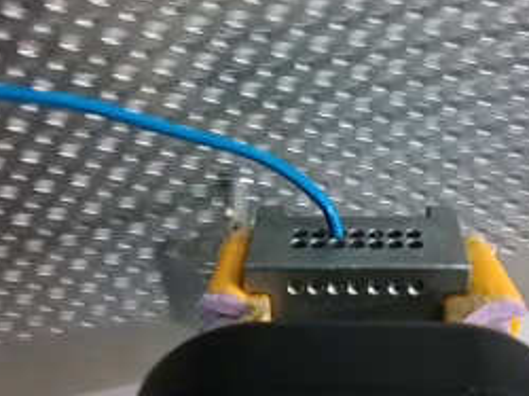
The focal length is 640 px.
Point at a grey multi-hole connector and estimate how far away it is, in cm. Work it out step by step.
Pixel: (379, 274)
Endpoints: (246, 263), (468, 263)
Apparent size = 468 − 246 = 222 px
True size ≈ 3.9 cm
Distance from the camera = focal length × true size ÷ apparent size = 640 × 3.9 ÷ 222 = 11.2 cm
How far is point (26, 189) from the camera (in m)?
0.348
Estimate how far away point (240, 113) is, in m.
0.339
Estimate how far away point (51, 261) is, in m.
0.377
